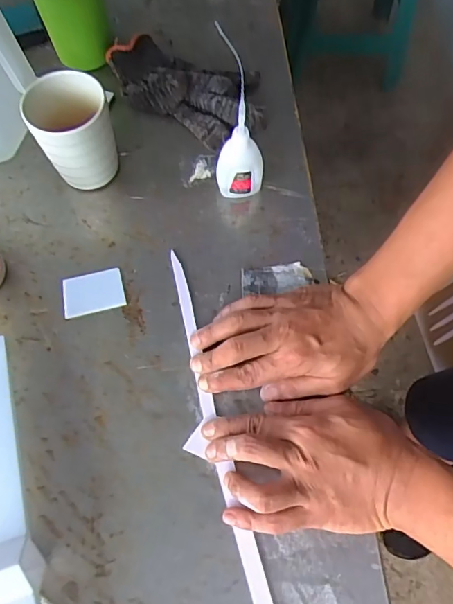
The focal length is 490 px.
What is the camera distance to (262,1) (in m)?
0.626

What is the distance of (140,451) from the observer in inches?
15.54

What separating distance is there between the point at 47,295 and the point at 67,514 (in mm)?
195

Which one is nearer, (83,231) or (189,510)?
(189,510)

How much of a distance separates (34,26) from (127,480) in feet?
1.813

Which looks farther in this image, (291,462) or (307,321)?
(307,321)

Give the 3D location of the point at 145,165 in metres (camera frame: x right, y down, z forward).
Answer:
(-0.085, -0.144, 0.514)

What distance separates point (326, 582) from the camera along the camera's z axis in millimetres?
359

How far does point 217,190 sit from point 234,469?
0.272 meters

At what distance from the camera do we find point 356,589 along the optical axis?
0.358m

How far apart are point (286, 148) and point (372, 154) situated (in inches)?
40.40

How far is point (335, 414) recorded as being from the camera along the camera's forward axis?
14.54 inches

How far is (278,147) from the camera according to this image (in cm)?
52.6

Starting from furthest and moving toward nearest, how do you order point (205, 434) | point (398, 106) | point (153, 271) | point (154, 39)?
point (398, 106) > point (154, 39) > point (153, 271) > point (205, 434)

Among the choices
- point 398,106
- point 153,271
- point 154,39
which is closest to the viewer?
point 153,271

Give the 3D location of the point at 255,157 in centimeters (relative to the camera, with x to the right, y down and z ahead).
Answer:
(2.7, -13.6, 45.7)

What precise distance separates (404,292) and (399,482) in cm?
14.1

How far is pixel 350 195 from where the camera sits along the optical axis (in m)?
1.359

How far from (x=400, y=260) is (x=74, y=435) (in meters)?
0.297

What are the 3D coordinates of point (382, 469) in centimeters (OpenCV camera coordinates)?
(11.2, 12.1, 34.9)

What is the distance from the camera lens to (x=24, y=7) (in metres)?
0.621

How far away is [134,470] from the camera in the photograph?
389 millimetres

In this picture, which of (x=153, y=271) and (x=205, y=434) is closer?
(x=205, y=434)
